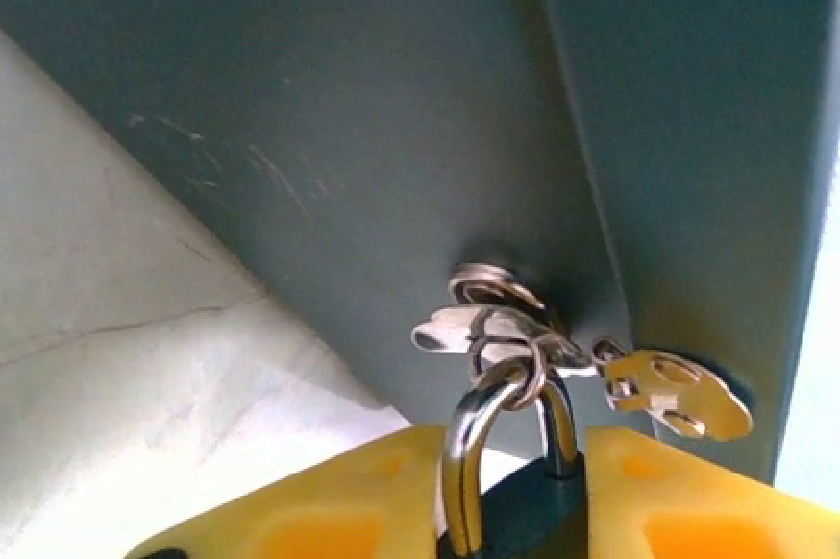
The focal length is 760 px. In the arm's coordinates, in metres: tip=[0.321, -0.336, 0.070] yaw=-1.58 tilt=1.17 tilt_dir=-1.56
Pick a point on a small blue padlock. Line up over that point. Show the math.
Small blue padlock: pixel (529, 536)
Going straight down, the gripper lands at: (202, 370)
Gap right in the image ~ -0.013 m (measured parallel to the ground, though from here the point appears right of the landing spot)
Gap up in the image ~ 0.005 m (measured parallel to the ground, though from here the point appears below the landing spot)
Image right, in the arm's axes = (cos(yaw), sin(yaw)) = (cos(-1.58), sin(-1.58)) = (-0.009, -1.000)
Image up, in the arm's axes = (-sin(yaw), cos(yaw)) = (1.000, -0.009)
Move = gap right * image right + gap up * image up = -0.013 * (-0.009, -1.000) + 0.005 * (1.000, -0.009) = (0.005, 0.013) m
New position = tip + move = (0.321, -0.336) + (0.005, 0.013) = (0.326, -0.323) m
Distance to move = sqrt(0.005**2 + 0.013**2) = 0.014 m
Already lined up (within 0.02 m)? 0.014 < 0.02, so yes
